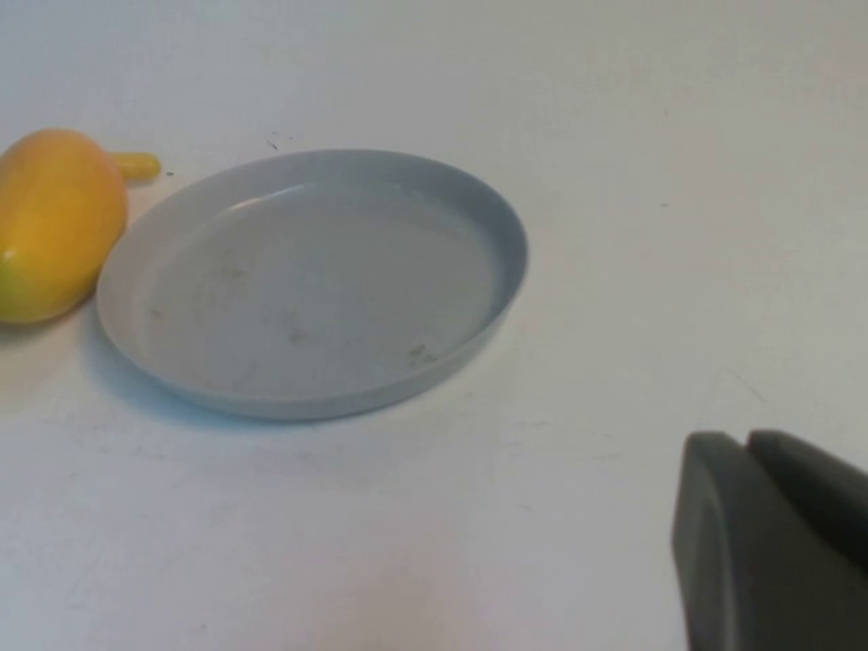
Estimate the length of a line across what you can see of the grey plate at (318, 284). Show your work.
True size ≈ 18.1 cm
Edges: (98, 304), (525, 266)
Apparent size = √((525 − 98)² + (304 − 266)²) = 429 px
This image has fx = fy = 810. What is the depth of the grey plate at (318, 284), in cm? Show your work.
Distance = focal length × true size ÷ apparent size = 810 × 18.1 ÷ 429 = 34.2 cm
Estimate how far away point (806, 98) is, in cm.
49.2
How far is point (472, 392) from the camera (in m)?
0.315
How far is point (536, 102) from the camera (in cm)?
49.7
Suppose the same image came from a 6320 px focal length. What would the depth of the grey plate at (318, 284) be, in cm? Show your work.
Distance = focal length × true size ÷ apparent size = 6320 × 18.1 ÷ 429 = 266.6 cm
